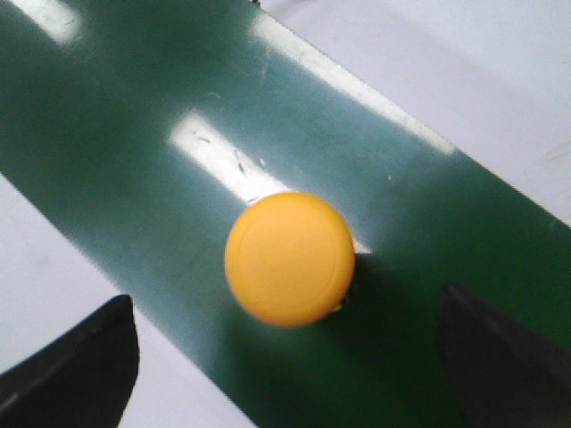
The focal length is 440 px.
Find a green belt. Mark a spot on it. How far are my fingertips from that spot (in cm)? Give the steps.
Where the fingertips would meet: at (294, 324), depth ≈ 11.7 cm
Green belt: at (108, 134), depth ≈ 22.2 cm
Forward = object depth - fingertip depth = 22.2 - 11.7 = 10.5 cm
Right of the fingertips ≈ -9.1 cm
Down from the fingertips ≈ -6.7 cm
Distance = √(forward² + right² + down²) = √(10.5² + (-9.1)² + (-6.7)²) = 15.4 cm
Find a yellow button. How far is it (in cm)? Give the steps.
Pixel: (290, 257)
Edges: (289, 192), (289, 326)
Size in the image = 326 - 192 = 134 px
Physical size ≈ 3.9 cm
Distance = focal length · physical size / size in the image = 440 · 3.9 / 134 = 12.8 cm
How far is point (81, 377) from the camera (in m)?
0.085
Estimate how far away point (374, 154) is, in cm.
20.2
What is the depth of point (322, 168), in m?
0.205
